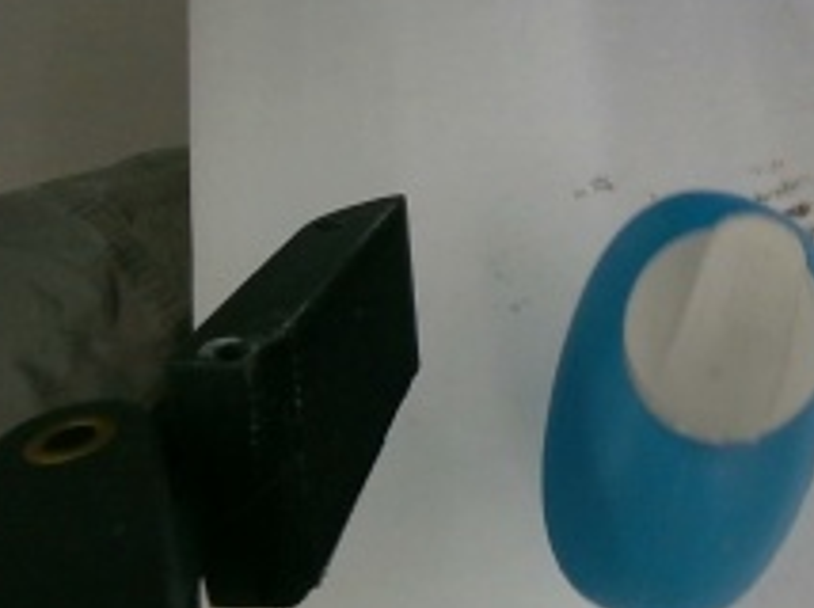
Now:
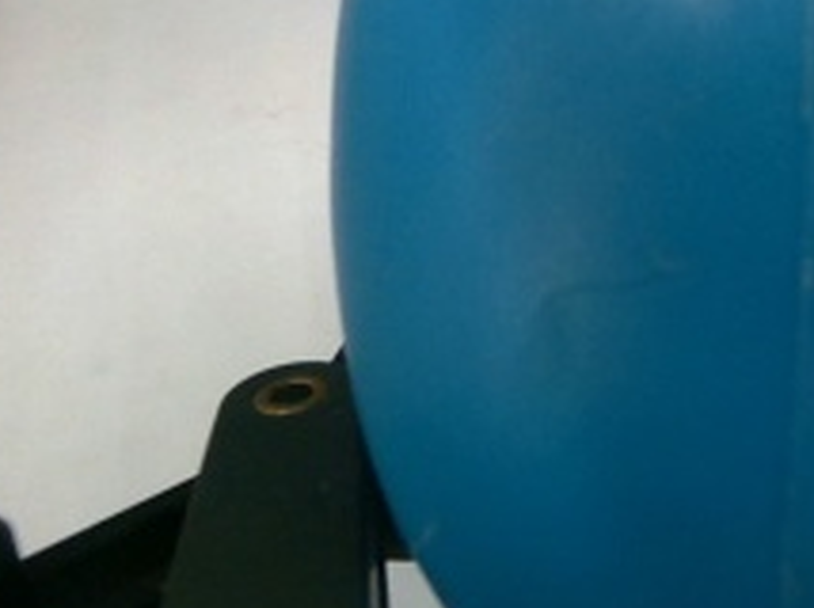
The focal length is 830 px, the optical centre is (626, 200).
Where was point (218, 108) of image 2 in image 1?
[370, 83]
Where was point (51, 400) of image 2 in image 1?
hidden
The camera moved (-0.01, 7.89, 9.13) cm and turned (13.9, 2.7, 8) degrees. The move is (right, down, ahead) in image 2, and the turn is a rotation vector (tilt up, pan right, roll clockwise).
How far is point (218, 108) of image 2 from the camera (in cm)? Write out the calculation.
In image 1: (370, 83)
Lens distortion: small
Without the rotation = (370, 83) rotated by (-13.9, -2.7, -8) degrees = (326, 325)
Shift in y = 325 - 108 = 217 px
Pixels from centre = 325 - 200 = 125 px
Depth = (focal length · move down - pixels from centre · move ahead) / shift = (830 · 7.89 - 125 · 9.13) / 217 = (6548.7 - 1141.25) / 217 = 5407.45 / 217 = 24.9 cm
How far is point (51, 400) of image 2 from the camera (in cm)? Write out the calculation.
In image 1: hidden, so can't triangulate
Depth by eye ≈ 19.9 cm
